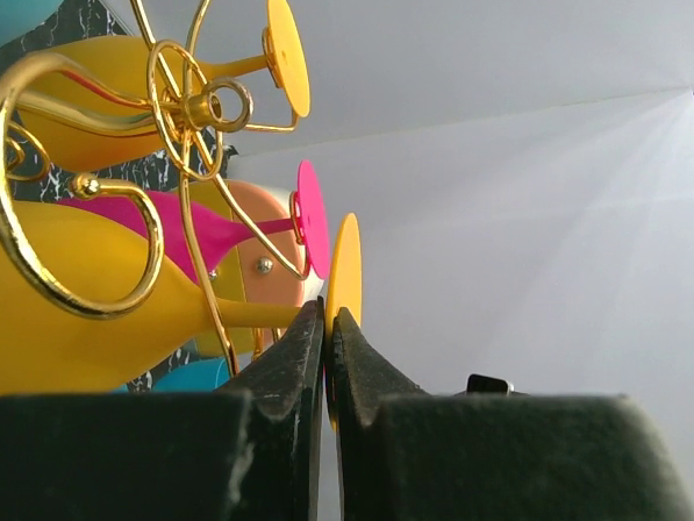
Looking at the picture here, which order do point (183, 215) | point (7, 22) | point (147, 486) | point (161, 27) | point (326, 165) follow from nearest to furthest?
1. point (147, 486)
2. point (183, 215)
3. point (7, 22)
4. point (161, 27)
5. point (326, 165)

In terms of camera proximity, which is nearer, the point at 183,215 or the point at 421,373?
the point at 183,215

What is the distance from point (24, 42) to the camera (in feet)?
1.607

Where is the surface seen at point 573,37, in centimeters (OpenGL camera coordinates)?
(38.6, 37.9, -77.9)

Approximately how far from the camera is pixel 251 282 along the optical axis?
57.0cm

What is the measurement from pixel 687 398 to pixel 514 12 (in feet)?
2.139

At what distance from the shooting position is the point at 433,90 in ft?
2.909

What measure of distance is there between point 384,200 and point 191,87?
0.760m

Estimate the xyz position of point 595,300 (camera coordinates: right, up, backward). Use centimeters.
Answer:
(41.6, -6.7, -77.0)

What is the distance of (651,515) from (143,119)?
20.2cm

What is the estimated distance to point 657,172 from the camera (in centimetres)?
82.3

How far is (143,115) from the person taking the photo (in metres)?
0.185

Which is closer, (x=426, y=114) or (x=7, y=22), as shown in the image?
(x=7, y=22)

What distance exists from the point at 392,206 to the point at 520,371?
1.283ft

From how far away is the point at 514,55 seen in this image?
31.92 inches

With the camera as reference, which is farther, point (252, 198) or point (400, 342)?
point (400, 342)

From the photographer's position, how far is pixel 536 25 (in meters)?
0.754

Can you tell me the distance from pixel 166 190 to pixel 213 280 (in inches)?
10.01

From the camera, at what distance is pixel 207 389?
491mm

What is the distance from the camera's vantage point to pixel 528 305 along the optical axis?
0.795m

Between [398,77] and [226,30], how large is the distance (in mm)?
319

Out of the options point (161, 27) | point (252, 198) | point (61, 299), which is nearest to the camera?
point (61, 299)

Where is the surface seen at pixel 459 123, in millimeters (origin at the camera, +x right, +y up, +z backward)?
(237, 287, -963)
